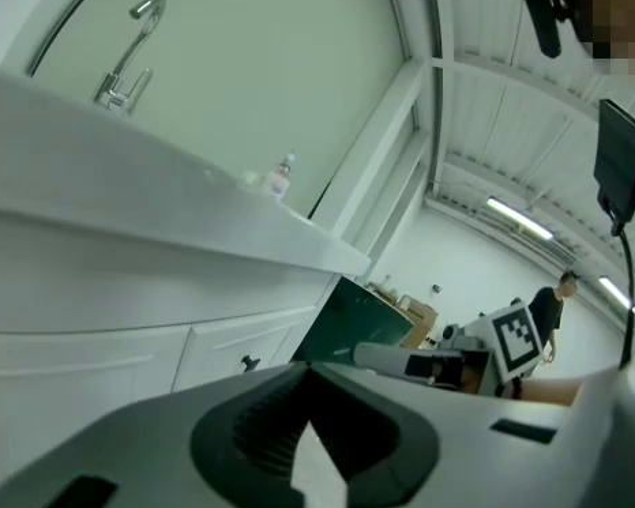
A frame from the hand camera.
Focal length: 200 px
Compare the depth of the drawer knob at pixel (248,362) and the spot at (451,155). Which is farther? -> the spot at (451,155)
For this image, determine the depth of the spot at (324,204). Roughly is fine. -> 147 cm
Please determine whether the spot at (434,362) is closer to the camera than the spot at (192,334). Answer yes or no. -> yes
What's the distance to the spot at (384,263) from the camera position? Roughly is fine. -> 333 cm
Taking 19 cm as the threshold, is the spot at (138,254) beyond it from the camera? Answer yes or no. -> no
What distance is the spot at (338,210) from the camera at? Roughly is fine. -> 143 cm
